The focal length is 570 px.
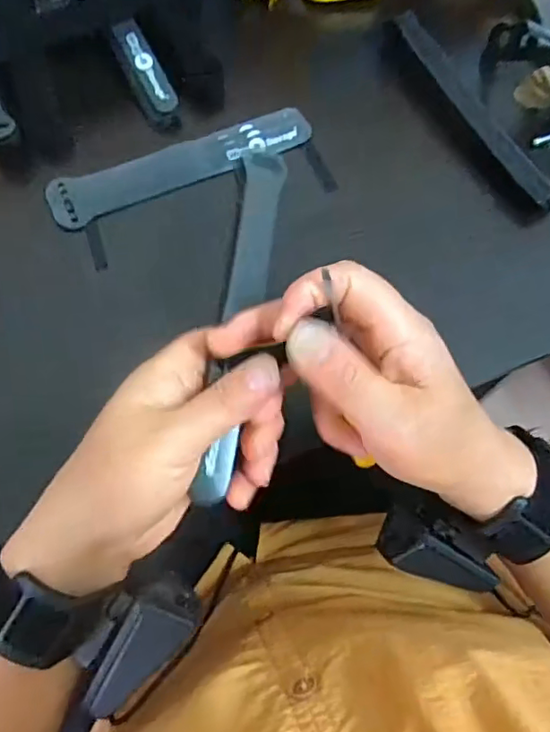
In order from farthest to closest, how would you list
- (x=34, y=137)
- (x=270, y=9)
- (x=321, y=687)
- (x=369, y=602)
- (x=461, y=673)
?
1. (x=270, y=9)
2. (x=34, y=137)
3. (x=369, y=602)
4. (x=321, y=687)
5. (x=461, y=673)

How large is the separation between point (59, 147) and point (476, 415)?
1.186ft

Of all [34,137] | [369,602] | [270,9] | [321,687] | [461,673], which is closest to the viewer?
[461,673]

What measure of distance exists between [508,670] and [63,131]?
0.45 meters

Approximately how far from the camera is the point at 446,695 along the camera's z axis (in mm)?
226

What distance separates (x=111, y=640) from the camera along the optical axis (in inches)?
10.29

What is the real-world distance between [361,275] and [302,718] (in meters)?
0.19

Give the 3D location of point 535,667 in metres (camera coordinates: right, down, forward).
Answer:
(0.114, 0.132, 0.249)

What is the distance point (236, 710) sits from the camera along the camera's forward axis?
25.7cm

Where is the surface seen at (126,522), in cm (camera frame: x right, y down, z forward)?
(-6.6, 6.9, 25.1)

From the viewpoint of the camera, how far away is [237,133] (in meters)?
0.44

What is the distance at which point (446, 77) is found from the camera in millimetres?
441

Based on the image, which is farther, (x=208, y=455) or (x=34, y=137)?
(x=34, y=137)

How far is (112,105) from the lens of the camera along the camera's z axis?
0.44m

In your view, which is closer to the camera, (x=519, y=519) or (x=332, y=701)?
(x=332, y=701)

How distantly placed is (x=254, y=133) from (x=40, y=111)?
6.40 inches

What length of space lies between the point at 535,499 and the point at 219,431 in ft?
0.52

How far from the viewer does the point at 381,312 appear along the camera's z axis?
0.25 m

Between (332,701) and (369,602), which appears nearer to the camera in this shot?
(332,701)

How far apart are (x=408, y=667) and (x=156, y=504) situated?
129mm

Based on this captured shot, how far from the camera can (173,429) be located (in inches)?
10.03

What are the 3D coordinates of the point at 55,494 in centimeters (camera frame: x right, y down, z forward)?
(-9.9, 5.8, 25.7)

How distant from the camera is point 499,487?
27.3cm
